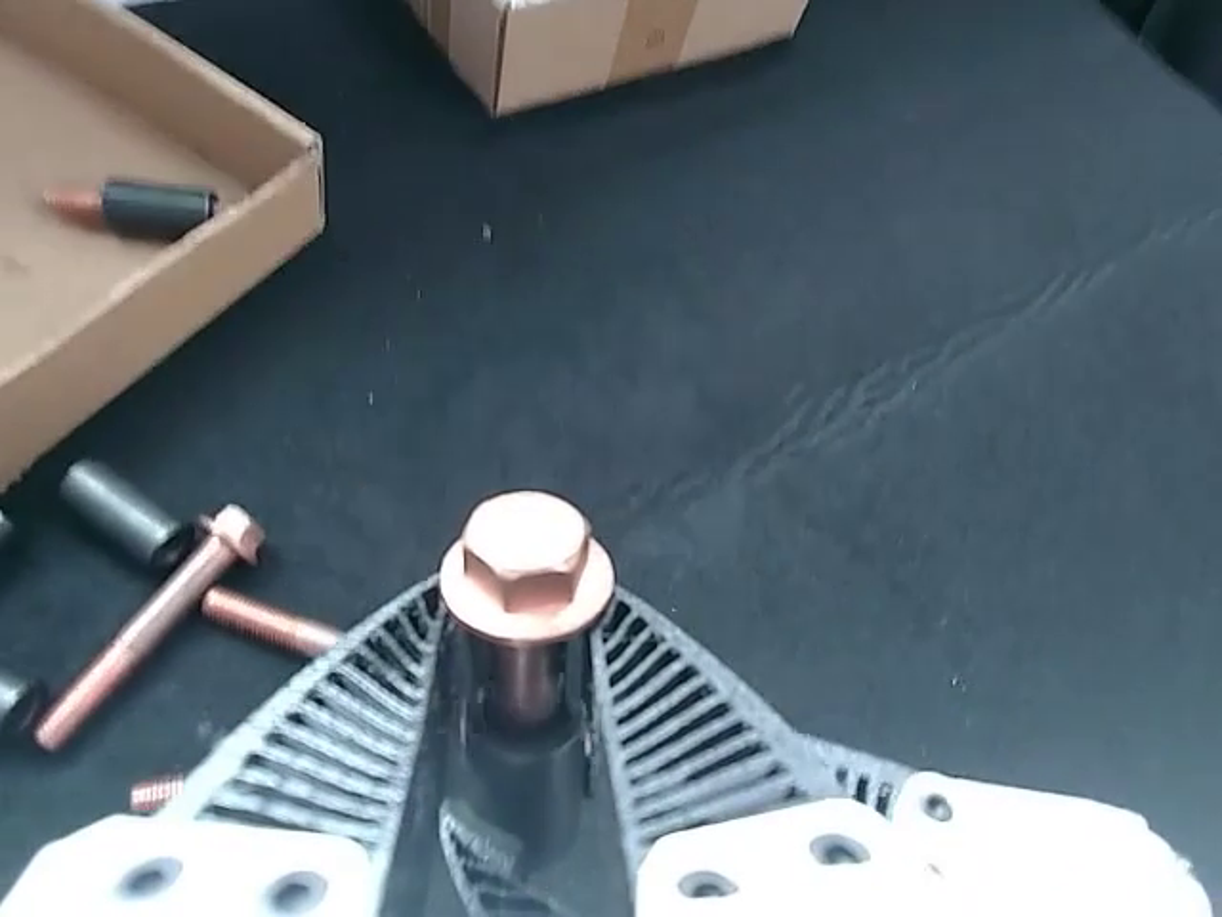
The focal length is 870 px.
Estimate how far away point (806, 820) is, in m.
0.077
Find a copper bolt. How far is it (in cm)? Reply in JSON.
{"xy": [526, 562], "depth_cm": 10.9}
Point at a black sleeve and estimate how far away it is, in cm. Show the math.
Position in the image: (121, 514)
Edges: (63, 476), (182, 553)
Span in the image = √((182 - 63)² + (553 - 476)²) = 142 px
Real span ≈ 3.7 cm
Distance from the camera = focal length · real span / span in the image = 870 · 3.7 / 142 = 22.7 cm
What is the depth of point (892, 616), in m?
0.292
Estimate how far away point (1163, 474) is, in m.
0.356
